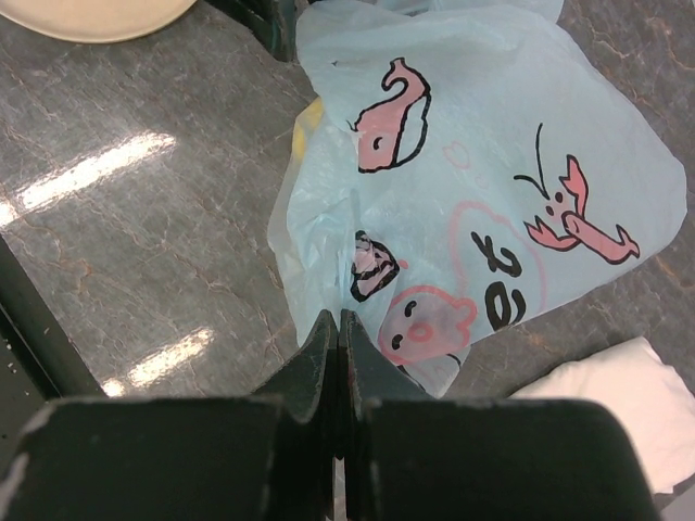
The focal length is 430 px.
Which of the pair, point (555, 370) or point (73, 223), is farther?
point (555, 370)

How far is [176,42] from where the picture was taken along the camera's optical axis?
13.52 inches

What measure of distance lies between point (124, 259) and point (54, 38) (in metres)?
0.18

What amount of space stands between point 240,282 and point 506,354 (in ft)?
0.89

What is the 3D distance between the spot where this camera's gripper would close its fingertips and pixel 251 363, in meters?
0.25

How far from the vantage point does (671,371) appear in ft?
1.38

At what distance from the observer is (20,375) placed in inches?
12.98

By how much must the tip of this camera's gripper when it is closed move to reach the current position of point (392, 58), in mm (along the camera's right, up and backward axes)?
(26, 125, -68)

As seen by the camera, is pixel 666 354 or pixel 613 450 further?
pixel 666 354

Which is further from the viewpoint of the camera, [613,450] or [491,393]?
[491,393]

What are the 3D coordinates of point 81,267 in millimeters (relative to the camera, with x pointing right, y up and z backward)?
(-211, -5, -337)

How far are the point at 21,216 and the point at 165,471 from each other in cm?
38.2

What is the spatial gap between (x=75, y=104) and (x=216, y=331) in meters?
0.21

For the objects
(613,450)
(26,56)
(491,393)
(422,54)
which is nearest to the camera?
(613,450)

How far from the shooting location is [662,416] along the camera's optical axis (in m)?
0.42

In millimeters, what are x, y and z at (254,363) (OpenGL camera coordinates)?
(-80, -89, -371)

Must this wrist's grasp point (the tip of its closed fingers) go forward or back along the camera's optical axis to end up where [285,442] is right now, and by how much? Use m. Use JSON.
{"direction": "back", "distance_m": 0.110}

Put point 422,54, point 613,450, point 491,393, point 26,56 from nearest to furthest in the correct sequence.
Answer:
point 613,450 < point 422,54 < point 26,56 < point 491,393

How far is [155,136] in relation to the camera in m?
0.34

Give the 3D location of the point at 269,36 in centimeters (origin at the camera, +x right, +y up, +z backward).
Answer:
(-4.0, 11.9, -22.2)

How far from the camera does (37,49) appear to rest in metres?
0.32

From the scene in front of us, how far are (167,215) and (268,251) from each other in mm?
88

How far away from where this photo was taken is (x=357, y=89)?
20.9 cm

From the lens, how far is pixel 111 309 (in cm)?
34.3

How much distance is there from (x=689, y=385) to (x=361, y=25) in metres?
0.54

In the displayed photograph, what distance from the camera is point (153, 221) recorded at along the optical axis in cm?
34.7

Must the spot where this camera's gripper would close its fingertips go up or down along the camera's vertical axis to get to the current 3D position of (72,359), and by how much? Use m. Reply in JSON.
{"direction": "down", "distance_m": 0.059}
